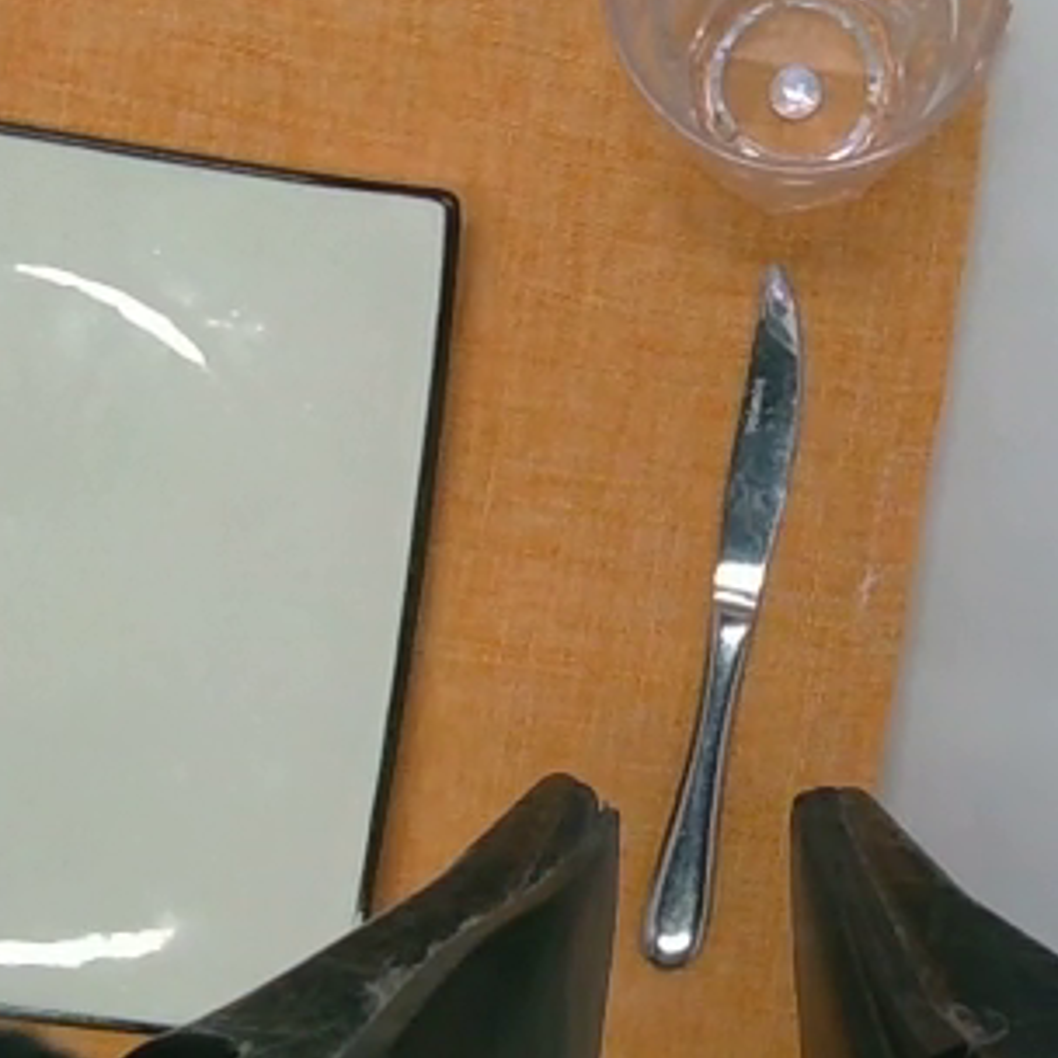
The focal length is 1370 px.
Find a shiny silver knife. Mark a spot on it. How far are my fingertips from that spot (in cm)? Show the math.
Where the fingertips would meet: at (698, 808), depth ≈ 14.9 cm
Shiny silver knife: at (680, 892), depth ≈ 36.1 cm
Forward = object depth - fingertip depth = 36.1 - 14.9 = 21.2 cm
Right of the fingertips ≈ -0.8 cm
Down from the fingertips ≈ 4.9 cm
Total distance = √(forward² + right² + down²) = √(21.2² + (-0.8)² + 4.9²) = 21.8 cm
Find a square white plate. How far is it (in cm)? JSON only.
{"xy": [22, 436], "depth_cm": 33.9}
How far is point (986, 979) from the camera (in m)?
0.089
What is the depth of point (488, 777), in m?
0.356
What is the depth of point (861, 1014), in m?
0.087
